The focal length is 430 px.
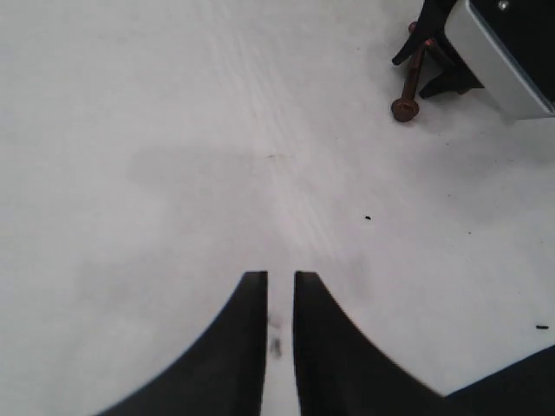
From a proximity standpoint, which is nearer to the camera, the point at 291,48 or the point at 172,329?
the point at 172,329

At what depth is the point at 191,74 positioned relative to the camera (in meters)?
0.35

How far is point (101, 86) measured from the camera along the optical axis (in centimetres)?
32.8

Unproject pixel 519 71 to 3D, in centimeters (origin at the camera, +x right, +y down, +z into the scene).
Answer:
(11.6, -5.7, 20.9)

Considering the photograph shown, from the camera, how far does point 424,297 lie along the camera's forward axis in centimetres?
28.9

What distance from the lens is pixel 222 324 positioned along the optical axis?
8.7 centimetres

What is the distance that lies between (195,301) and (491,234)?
220mm

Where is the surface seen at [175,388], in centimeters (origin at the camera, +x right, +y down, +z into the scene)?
(-1.5, 3.0, 6.5)

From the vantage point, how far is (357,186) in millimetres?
323

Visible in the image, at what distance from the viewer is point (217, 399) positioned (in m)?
0.06

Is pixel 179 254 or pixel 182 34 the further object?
pixel 182 34

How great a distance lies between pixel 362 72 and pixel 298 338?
321 millimetres

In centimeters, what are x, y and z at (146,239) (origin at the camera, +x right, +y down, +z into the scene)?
(-8.5, 3.2, 27.7)

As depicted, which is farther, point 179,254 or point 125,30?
point 125,30

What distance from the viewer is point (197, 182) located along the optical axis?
0.30 m

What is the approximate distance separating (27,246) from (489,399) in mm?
294

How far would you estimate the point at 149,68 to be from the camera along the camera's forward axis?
1.132 feet

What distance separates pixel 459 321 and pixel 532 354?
1.99 inches

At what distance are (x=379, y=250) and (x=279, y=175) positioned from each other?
89 millimetres

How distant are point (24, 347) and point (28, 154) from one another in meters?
0.13

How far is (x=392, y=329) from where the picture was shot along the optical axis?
0.28 meters
